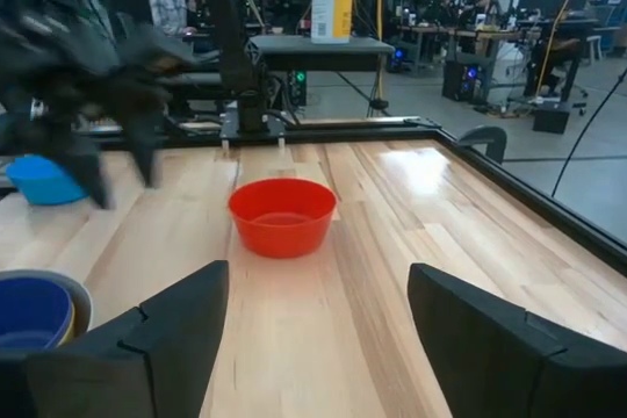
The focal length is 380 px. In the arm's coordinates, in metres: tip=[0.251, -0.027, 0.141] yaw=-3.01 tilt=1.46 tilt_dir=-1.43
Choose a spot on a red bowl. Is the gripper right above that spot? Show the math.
Red bowl: pixel (283, 215)
Spot straight below the gripper: below the image
Error right in the image: about -0.022 m
Error up in the image: about 0.327 m
Image right, in the arm's axes = (cos(yaw), sin(yaw)) = (cos(-3.01), sin(-3.01)) = (-0.991, -0.131)
Image up, in the arm's axes = (-sin(yaw), cos(yaw)) = (0.131, -0.991)
Move = error right * image right + error up * image up = -0.022 * (-0.991, -0.131) + 0.327 * (0.131, -0.991) = (0.065, -0.321) m
Target = tip + move = (0.251, -0.027) + (0.065, -0.321) = (0.316, -0.348) m
Length of the move = sqrt(0.065^2 + (-0.321)^2) = 0.328 m
Lined up (within 0.02 m)? 0.328 >= 0.02, so no
